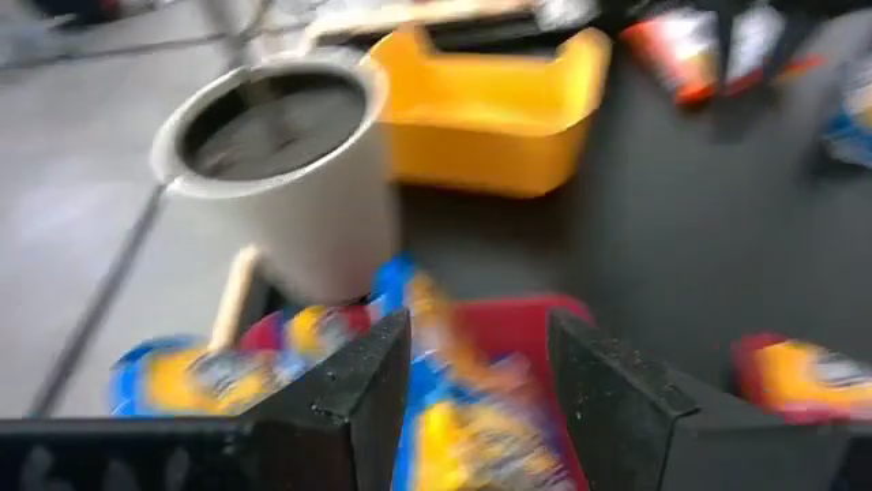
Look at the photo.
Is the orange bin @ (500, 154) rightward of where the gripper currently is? yes
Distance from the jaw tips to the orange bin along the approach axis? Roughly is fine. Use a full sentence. In the gripper's forward direction, the gap from the tips to the orange bin measures 249 mm.
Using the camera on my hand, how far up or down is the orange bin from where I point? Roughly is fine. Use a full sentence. Relative to where the jaws point in the wrist view, the orange bin is 8 mm up.
